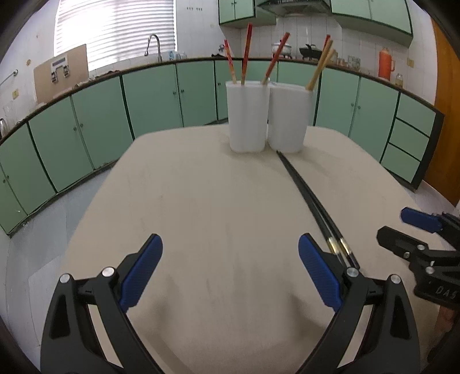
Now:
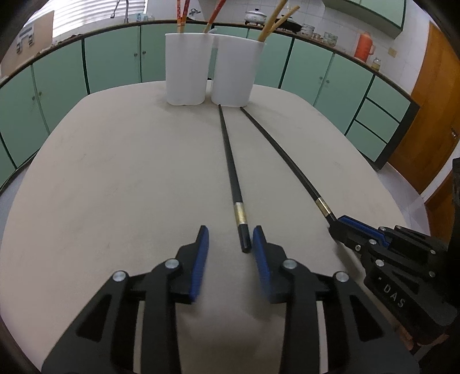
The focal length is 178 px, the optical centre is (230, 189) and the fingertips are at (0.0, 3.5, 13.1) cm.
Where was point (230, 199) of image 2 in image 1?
[320, 236]
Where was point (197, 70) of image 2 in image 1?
[258, 120]
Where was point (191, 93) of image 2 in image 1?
[254, 141]
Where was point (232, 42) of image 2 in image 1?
[286, 93]
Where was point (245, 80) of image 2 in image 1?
[300, 128]
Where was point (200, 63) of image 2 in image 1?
[260, 113]
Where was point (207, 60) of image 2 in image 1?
[266, 111]
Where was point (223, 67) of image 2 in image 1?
[280, 116]
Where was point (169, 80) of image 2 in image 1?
[233, 129]
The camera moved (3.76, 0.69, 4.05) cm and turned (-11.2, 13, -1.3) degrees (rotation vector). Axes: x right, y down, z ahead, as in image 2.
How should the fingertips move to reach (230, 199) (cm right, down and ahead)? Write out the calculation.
Same point in image 1: (320, 236)
Lens distortion: too large to triangulate
Depth by eye ~ 14.7 cm
Right of the camera = (x - centre x) * depth / focal length = (230 - 230) * 14.7 / 178 = 0.0 cm
Down from the camera = (y - centre y) * depth / focal length = (199 - 189) * 14.7 / 178 = 0.8 cm
Offset = (right, down, depth) - fingertips = (0.0, 0.8, 14.7) - (0.0, 3.5, 13.1) = (0.0, -2.7, 1.6) cm
Is that point where the fingertips would close? no
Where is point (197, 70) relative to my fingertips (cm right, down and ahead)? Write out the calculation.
Same point in image 1: (258, 120)
Lens distortion: too large to triangulate
Depth by eye ~ 21.2 cm
Right of the camera ~ -4.9 cm
Down from the camera ~ -17.2 cm
Offset = (right, down, depth) - fingertips = (-4.9, -17.2, 21.2) - (0.0, 3.5, 13.1) = (-4.9, -20.7, 8.1) cm
Is that point where the fingertips would close? no
